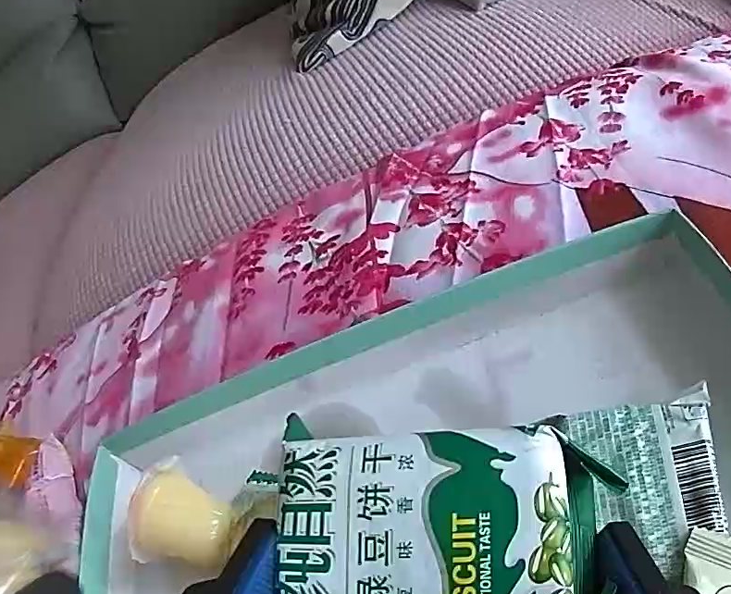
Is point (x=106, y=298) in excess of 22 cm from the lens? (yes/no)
Yes
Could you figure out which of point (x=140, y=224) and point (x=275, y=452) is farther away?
Point (x=140, y=224)
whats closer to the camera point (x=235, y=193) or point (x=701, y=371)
Point (x=701, y=371)
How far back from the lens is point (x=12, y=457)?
Around 28.9 cm
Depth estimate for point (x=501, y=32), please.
Around 41.0 cm
